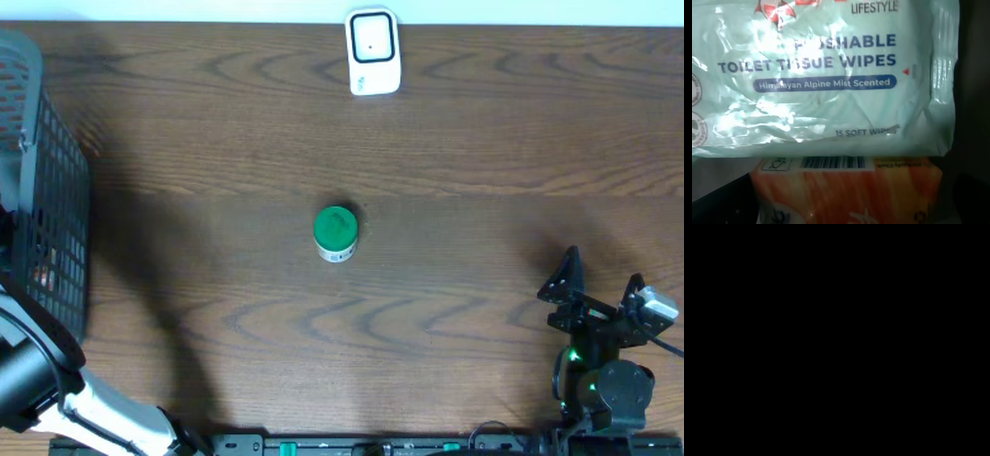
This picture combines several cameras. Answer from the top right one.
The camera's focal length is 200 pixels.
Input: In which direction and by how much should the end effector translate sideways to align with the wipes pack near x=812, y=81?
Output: Left: 1.4 centimeters.
